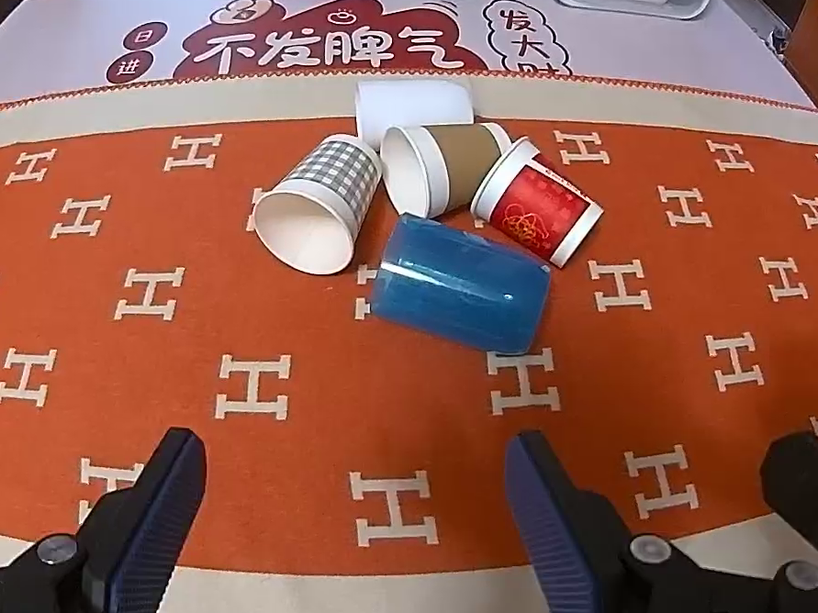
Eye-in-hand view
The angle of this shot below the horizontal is 58 deg.
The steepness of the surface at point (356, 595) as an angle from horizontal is 0 deg.
